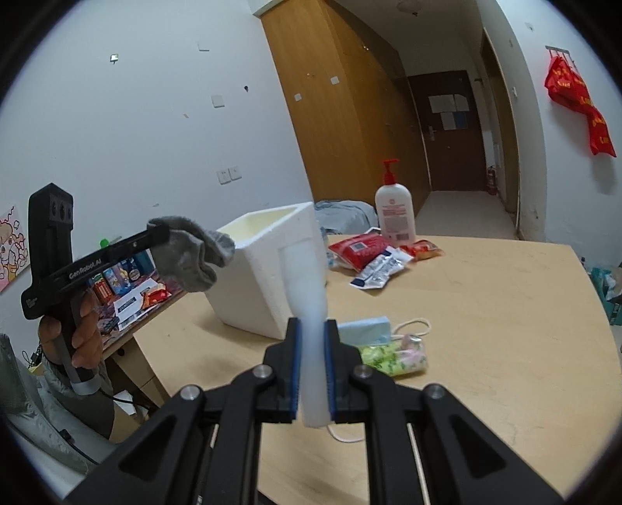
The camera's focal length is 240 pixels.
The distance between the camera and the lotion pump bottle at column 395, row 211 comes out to 18.7 inches.
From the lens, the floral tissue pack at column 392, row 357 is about 9.6 inches away.
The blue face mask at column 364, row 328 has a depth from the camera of 11.3 inches.
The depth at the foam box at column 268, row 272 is 12.4 inches.
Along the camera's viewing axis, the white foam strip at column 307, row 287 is 5.0 inches out.
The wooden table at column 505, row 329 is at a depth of 9.1 inches.
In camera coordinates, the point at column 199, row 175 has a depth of 47.7 inches.
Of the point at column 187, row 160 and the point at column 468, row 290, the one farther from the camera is the point at column 187, row 160.
